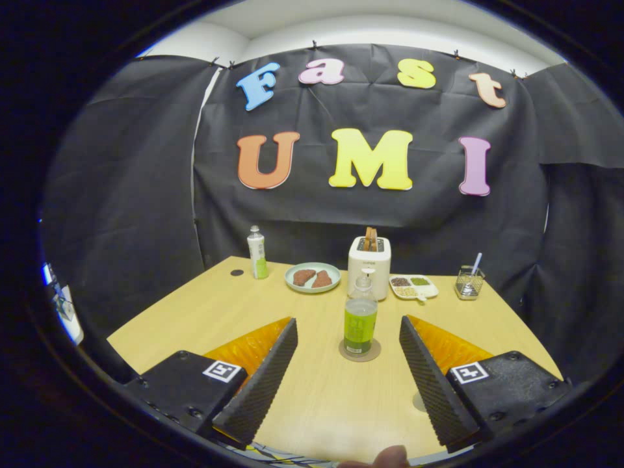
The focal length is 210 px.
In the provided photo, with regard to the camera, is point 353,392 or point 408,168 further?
point 408,168

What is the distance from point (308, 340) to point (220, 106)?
4.260 ft

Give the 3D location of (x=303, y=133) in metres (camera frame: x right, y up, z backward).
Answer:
(-0.056, 0.502, -0.823)

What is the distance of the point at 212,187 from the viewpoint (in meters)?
0.954

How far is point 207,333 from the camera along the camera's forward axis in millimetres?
405

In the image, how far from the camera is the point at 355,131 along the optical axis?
2.501 feet

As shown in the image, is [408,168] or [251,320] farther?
[408,168]

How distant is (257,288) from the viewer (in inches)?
25.77

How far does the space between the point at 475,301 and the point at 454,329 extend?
0.193 metres

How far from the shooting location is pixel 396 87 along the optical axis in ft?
2.151

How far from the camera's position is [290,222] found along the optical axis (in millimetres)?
899

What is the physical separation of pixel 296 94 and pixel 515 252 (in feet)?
4.393

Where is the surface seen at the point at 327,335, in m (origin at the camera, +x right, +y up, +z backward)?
(0.026, -0.262, -0.424)

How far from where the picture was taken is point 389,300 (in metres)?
0.560

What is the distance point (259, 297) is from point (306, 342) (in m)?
0.252

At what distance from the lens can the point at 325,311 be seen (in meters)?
0.524

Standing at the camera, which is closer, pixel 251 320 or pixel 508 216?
pixel 251 320

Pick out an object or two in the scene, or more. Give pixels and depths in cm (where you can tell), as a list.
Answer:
- round brown coaster (365,357): 33.9 cm
- white-green tube (258,252): 71.3 cm
- clear bottle (360,317)
- small glass cup (469,282)
- divided white dish (413,286): 59.3 cm
- pale plate (313,278): 70.3 cm
